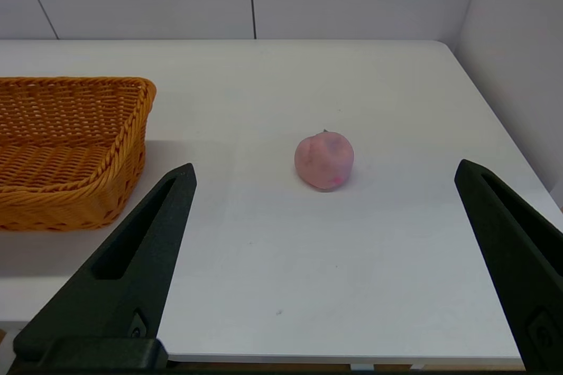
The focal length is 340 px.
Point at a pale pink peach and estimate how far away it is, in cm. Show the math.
Location: (323, 159)
Opposite edges: (318, 190), (329, 131)
Apparent size = √((329 - 318)² + (190 - 131)²) = 60 px
Physical size ≈ 6.7 cm
Depth = focal length × physical size / apparent size = 340 × 6.7 / 60 = 38.0 cm
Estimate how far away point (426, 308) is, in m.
0.291
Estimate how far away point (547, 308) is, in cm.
7.6
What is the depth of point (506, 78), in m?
0.526
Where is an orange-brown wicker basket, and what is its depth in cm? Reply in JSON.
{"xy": [42, 148], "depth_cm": 44.3}
